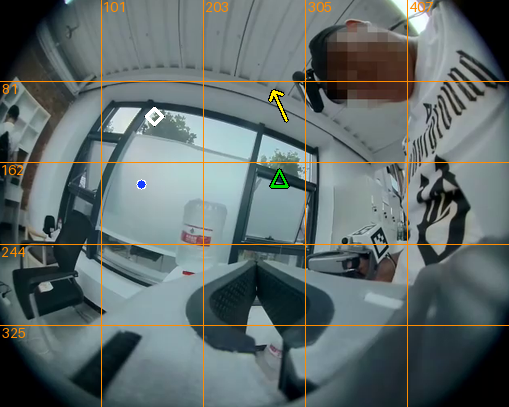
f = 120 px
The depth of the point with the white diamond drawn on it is 119.8 cm.
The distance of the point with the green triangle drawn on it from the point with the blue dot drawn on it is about 156.0 cm.
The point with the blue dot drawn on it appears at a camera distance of 105.8 cm.
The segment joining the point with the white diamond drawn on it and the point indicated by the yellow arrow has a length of 163.5 cm.
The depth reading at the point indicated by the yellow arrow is 115.0 cm.
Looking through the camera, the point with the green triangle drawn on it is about 140.7 cm away.
